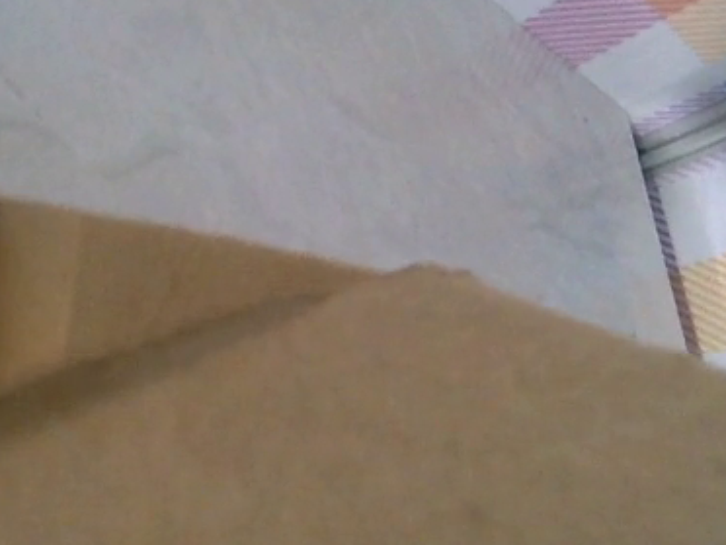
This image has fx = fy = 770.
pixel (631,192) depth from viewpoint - 703 mm
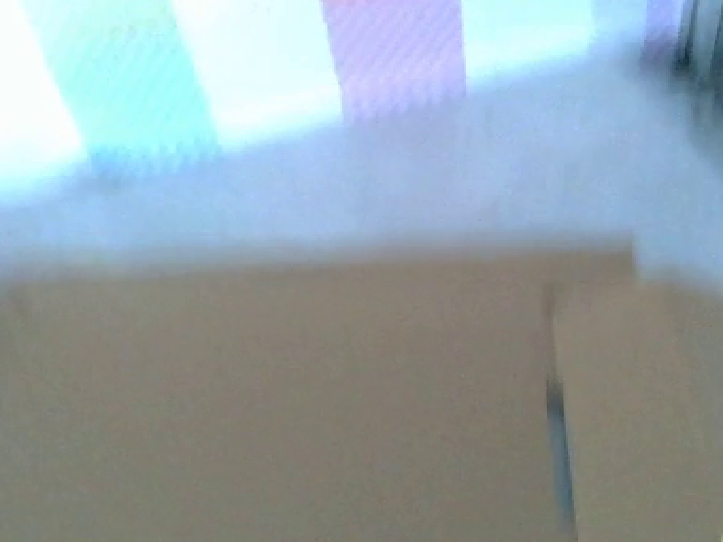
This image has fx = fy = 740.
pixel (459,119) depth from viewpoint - 487 mm
